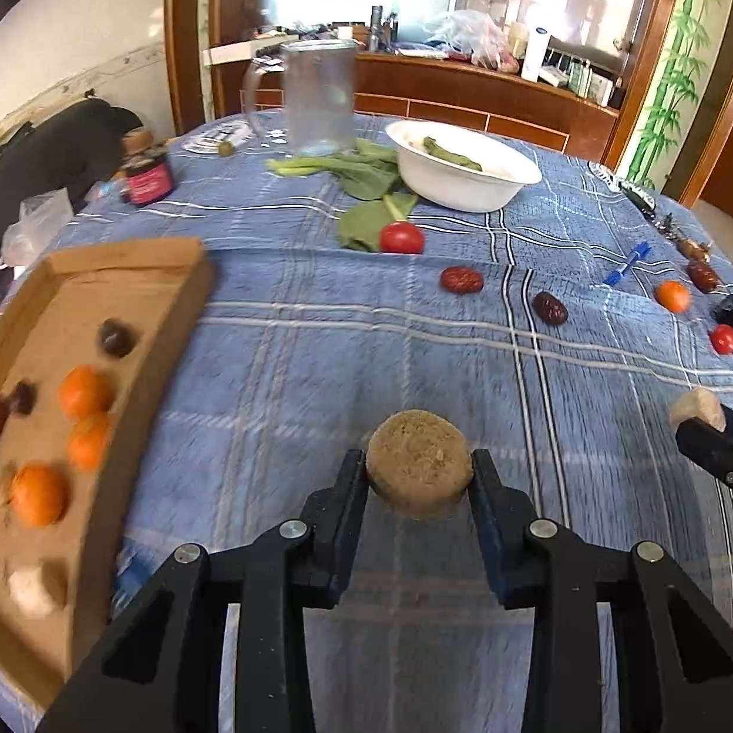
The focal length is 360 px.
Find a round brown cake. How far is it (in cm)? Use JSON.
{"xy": [419, 461], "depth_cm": 10.3}
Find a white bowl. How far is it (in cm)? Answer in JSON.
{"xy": [467, 189], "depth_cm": 27.8}
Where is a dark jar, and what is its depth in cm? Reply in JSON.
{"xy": [147, 175], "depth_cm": 26.3}
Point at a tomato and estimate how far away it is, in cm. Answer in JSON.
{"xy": [400, 239], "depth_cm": 24.3}
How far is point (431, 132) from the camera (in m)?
0.328
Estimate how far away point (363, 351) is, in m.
0.206
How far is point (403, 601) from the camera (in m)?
0.131
